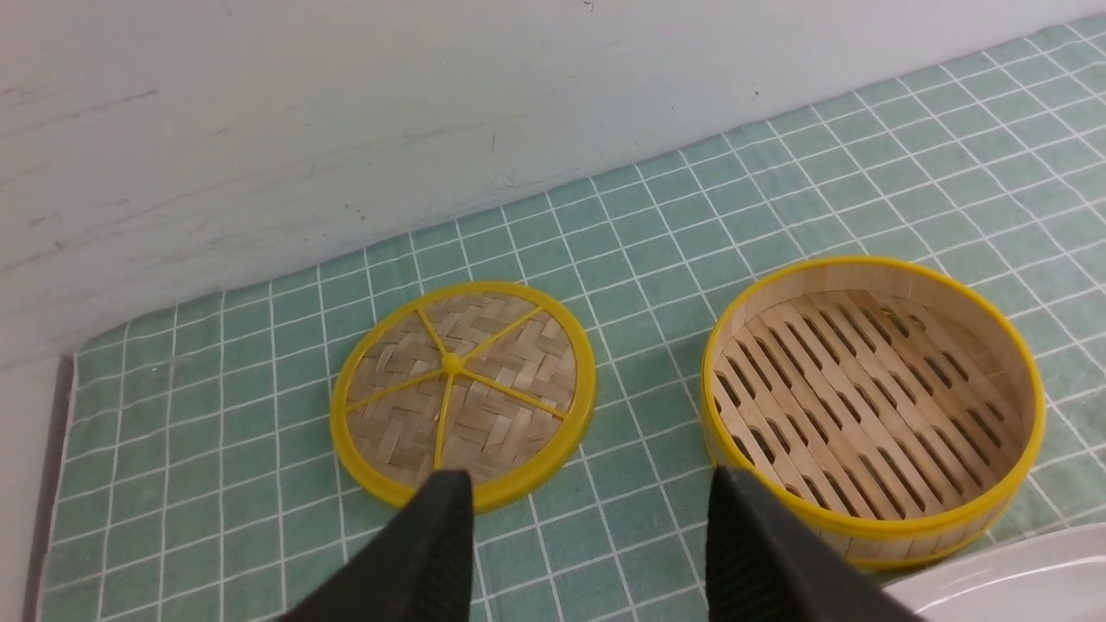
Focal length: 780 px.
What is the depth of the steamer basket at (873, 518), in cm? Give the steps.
Physical size ≈ 23.1 cm
Opposite edges: (735, 300), (1012, 498)
Size in the image = √((1012 - 735)² + (498 - 300)²) = 340 px
Distance = focal length · physical size / size in the image = 780 · 23.1 / 340 = 53.0 cm
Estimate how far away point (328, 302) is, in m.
0.783
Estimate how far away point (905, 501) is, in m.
0.529
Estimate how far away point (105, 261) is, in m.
0.741
